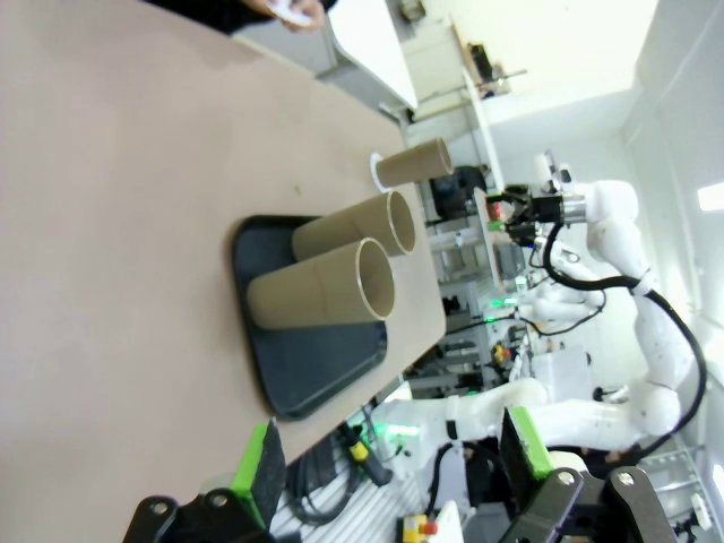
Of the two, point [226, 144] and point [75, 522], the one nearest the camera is point [75, 522].
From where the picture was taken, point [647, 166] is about 3.65 meters away.
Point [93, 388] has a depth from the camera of 0.28 meters.
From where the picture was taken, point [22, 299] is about 0.24 meters away.
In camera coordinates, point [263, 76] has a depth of 0.58 meters.
